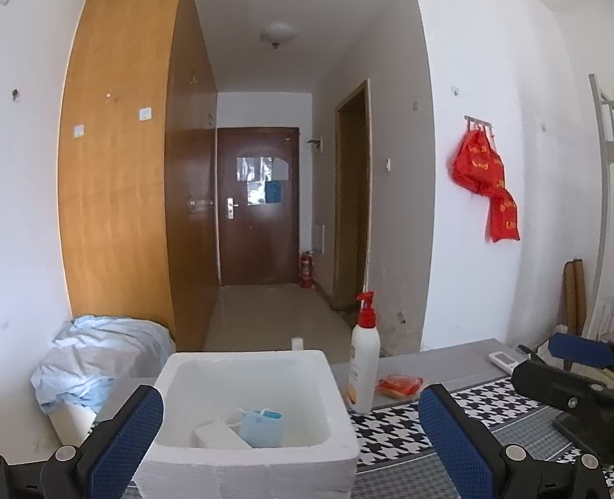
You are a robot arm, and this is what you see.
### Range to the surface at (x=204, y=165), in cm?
263 centimetres, roughly.

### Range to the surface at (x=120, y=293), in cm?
129 centimetres, roughly.

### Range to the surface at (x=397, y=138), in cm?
175 centimetres, roughly.

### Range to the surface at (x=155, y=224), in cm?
128 centimetres, roughly.

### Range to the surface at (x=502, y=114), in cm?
144 centimetres, roughly.

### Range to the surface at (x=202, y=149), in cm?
247 centimetres, roughly.

